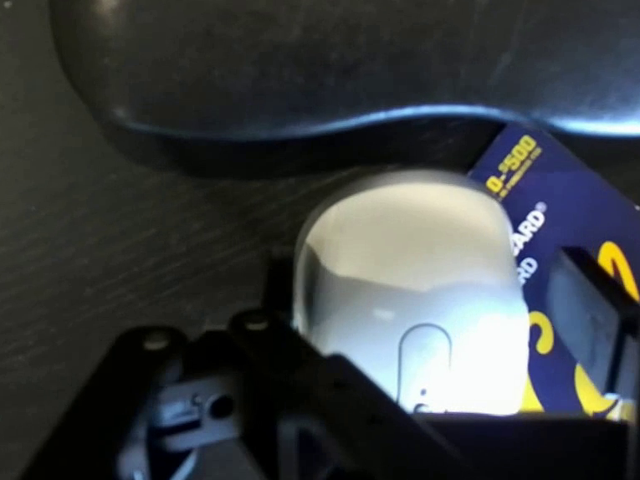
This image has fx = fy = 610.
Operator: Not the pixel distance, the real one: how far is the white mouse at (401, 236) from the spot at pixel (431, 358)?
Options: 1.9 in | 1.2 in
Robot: 1.2 in
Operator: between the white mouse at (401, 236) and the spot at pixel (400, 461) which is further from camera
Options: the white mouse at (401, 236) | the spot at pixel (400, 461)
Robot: the white mouse at (401, 236)
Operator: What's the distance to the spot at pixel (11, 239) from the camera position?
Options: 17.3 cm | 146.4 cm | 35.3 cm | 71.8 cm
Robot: 17.3 cm
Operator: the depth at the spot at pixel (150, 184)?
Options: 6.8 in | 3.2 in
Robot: 6.8 in
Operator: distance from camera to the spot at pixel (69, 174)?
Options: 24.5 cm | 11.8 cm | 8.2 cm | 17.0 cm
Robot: 17.0 cm
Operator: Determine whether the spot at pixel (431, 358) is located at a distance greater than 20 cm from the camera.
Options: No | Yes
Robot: No
